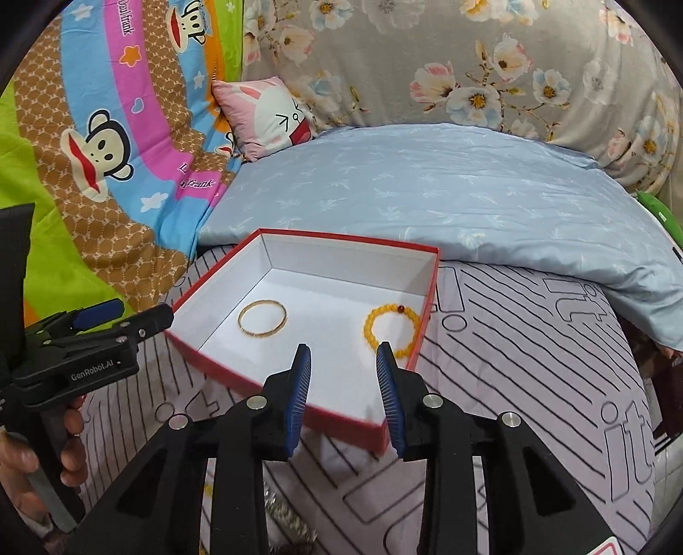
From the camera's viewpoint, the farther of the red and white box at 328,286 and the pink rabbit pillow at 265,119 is the pink rabbit pillow.
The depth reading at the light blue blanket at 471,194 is 412 mm.
